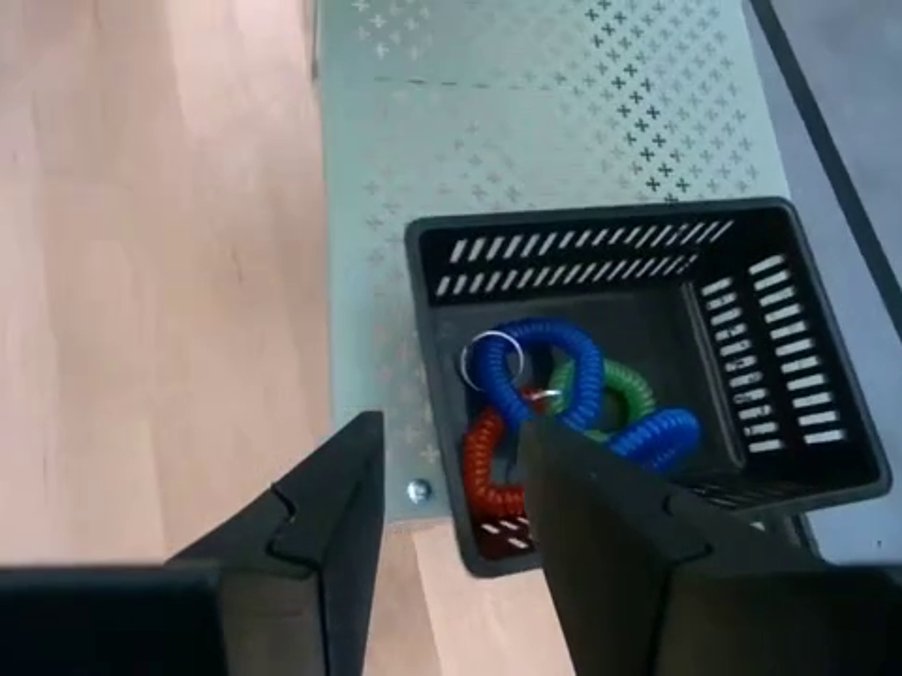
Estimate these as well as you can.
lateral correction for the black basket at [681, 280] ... right
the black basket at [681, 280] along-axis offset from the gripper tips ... 167 mm
